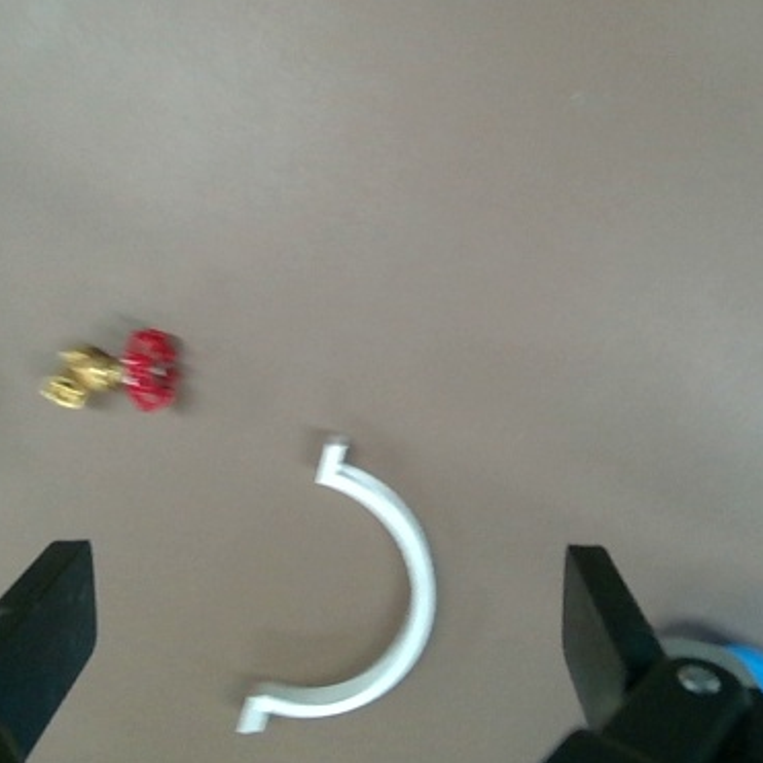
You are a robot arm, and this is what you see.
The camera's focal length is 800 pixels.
Identify whether the end effector should move up or down in the wrist image to point at the white curved clip.
Answer: To aim directly at the white curved clip, the end effector must shift, in its own camera frame, down.
Left/right offset of the white curved clip with respect to the end effector? No need to be exact.
Answer: The lateral move that lines the hand up with the white curved clip is 6 cm to the left.
How far forward, along the gripper's axis, is the white curved clip from the tips of the jaws? No need to be exact.
Answer: The fingertips would draw level with the white curved clip after a forward move of 33 cm.
